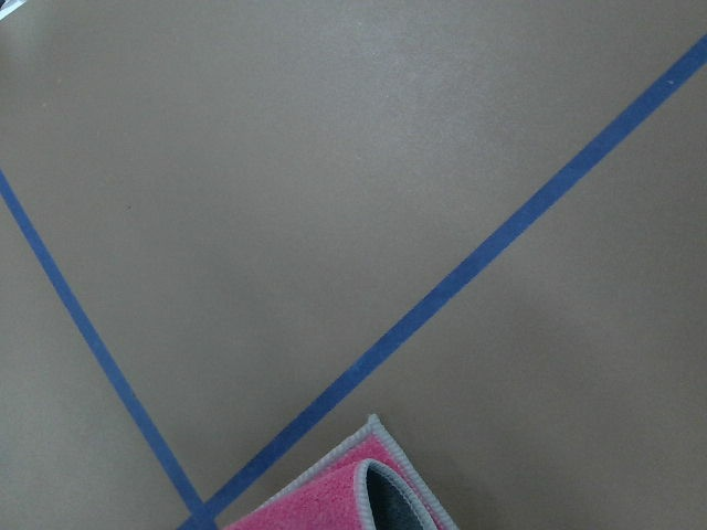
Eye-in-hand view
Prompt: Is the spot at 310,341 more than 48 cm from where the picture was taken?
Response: No.

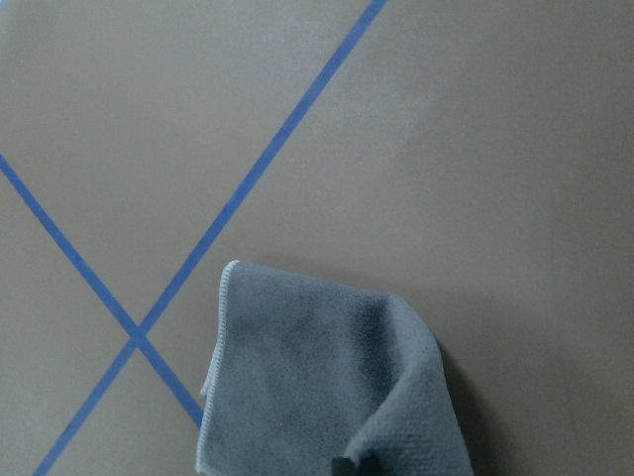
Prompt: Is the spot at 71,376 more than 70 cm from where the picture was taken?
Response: No.

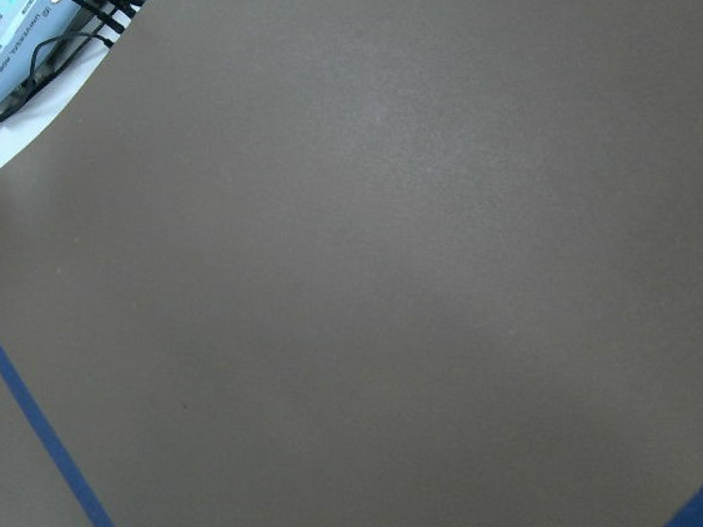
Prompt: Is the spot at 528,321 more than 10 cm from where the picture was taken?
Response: Yes.

